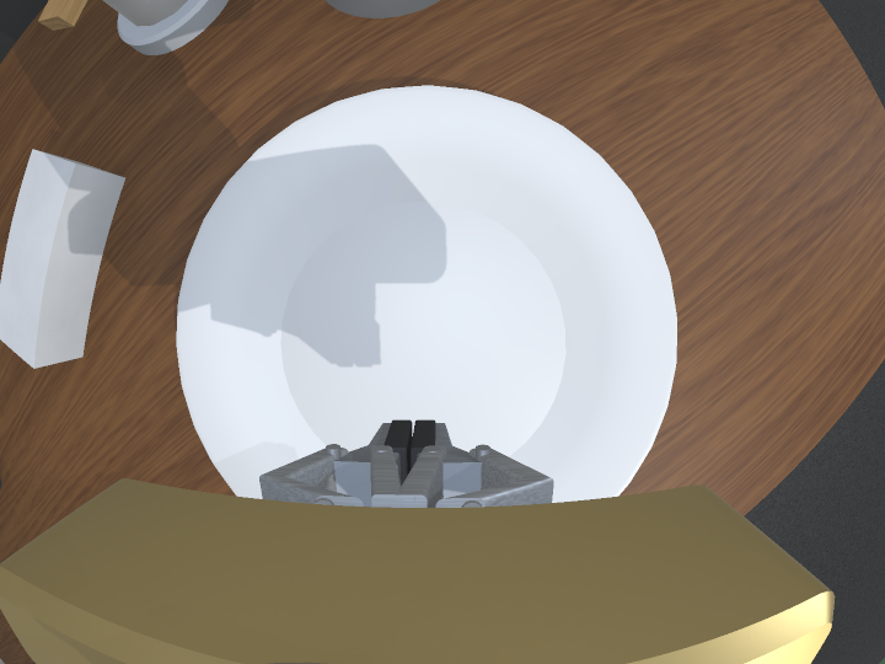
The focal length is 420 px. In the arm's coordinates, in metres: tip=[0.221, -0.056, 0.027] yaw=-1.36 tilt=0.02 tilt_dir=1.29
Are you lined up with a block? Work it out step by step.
Block: at (54, 257)
Going straight down, the gripper lands at: (422, 406)
Offset right in the image: about -0.210 m
Offset up in the image: about 0.086 m
Image right, in the arm's axes = (cos(yaw), sin(yaw)) = (cos(-1.36), sin(-1.36)) = (0.209, -0.978)
Image up, in the arm's axes = (-sin(yaw), cos(yaw)) = (0.978, 0.209)
Move = offset right * image right + offset up * image up = -0.210 * (0.209, -0.978) + 0.086 * (0.978, 0.209) = (0.040, 0.223) m
New position = tip + move = (0.221, -0.056) + (0.040, 0.223) = (0.261, 0.167) m
Length of the move = sqrt(0.040^2 + 0.223^2) = 0.227 m
Lined up (within 0.02 m)? 0.227 >= 0.02, so no
